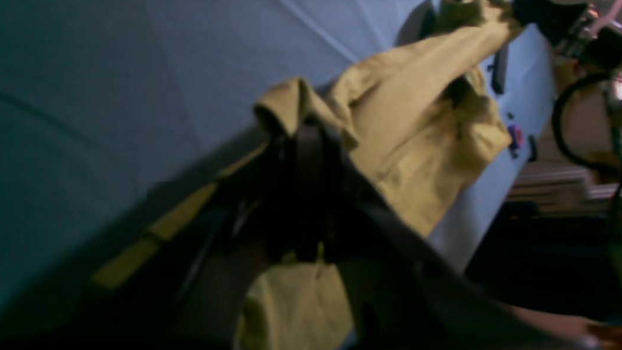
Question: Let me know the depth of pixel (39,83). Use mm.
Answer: 146 mm

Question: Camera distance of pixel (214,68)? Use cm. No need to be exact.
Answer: 21 cm

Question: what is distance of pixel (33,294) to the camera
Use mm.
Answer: 139 mm

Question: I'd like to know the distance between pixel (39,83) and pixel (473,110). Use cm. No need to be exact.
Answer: 40 cm

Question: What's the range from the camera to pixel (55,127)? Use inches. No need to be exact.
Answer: 6 in

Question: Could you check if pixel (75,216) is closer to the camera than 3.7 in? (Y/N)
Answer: N

